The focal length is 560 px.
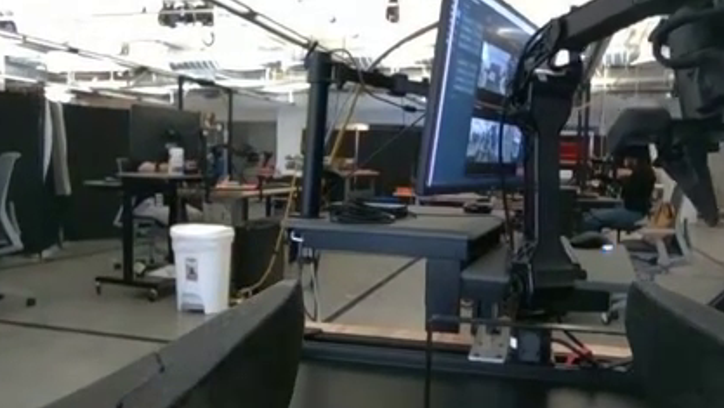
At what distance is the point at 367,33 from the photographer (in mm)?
5793

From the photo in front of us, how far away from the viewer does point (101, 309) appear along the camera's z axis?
13.849 feet

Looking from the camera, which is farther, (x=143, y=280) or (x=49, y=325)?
(x=143, y=280)

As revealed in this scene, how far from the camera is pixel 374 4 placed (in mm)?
5701

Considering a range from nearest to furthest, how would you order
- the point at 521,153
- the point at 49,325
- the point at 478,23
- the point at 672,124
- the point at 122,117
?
1. the point at 672,124
2. the point at 521,153
3. the point at 478,23
4. the point at 49,325
5. the point at 122,117

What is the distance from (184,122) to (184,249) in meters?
1.762

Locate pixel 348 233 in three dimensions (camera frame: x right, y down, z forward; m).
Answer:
(-0.029, 0.069, 1.325)

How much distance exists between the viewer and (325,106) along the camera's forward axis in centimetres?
138.4

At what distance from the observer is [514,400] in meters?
0.680

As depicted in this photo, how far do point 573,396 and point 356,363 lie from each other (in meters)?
0.295

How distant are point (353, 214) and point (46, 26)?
5.968 metres

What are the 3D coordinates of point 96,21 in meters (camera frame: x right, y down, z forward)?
(-2.717, -1.879, 6.058)

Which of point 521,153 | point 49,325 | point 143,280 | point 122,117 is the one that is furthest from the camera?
point 122,117

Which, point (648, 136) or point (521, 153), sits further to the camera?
point (521, 153)

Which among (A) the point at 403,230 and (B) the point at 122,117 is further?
(B) the point at 122,117

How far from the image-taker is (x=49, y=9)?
6080 millimetres

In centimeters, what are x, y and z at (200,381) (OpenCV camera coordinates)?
(-1.9, 2.1, 6.9)

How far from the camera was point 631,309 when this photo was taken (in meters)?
0.102

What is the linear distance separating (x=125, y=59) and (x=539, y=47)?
6.005 m

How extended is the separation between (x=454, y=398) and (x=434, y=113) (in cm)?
52.4

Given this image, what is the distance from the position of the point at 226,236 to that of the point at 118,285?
1502 millimetres

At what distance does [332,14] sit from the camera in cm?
579.6

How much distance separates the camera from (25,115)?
17.211ft
